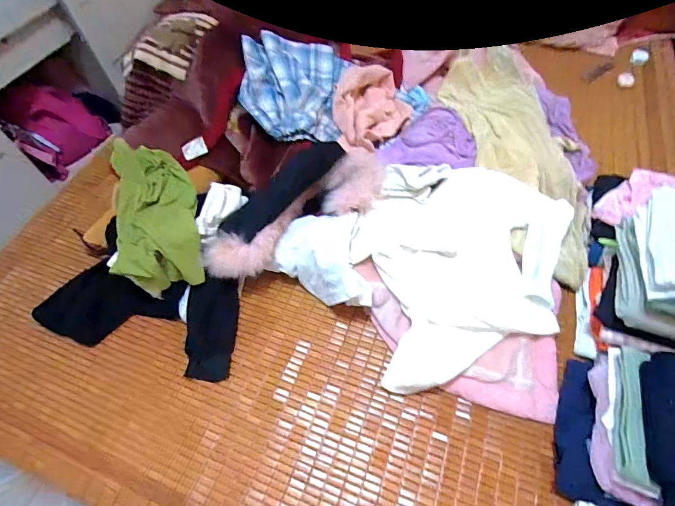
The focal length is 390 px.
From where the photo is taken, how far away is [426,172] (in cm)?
96.4

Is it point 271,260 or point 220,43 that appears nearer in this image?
point 271,260

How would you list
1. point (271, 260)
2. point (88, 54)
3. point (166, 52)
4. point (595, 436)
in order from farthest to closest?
point (88, 54) > point (166, 52) > point (271, 260) > point (595, 436)

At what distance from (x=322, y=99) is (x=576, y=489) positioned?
107.9cm

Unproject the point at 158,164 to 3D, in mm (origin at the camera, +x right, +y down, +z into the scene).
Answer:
(-461, -229, 994)

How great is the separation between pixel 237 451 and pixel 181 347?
27.6cm

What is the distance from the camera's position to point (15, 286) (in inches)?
40.99

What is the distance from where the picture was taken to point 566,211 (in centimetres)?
91.8

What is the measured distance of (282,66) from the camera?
113.8cm

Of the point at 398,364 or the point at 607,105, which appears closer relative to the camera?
the point at 398,364

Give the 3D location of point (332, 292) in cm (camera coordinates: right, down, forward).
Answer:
(-1.0, 8.6, 83.8)

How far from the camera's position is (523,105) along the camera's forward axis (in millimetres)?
1139

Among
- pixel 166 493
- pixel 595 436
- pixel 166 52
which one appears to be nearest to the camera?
pixel 595 436

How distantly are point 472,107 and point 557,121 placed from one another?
27.9cm

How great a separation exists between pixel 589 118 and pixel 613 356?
0.977 meters

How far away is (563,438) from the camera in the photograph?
2.287 ft

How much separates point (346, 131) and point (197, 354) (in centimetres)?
70.1

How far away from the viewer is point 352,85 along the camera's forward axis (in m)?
1.119

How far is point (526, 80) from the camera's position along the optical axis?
4.012ft

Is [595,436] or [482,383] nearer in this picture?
[595,436]

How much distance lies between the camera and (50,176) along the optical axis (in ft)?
6.146

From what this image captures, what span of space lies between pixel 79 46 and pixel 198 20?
1.150m

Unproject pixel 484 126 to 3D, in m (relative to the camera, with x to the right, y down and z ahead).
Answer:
(0.414, -0.355, 1.084)
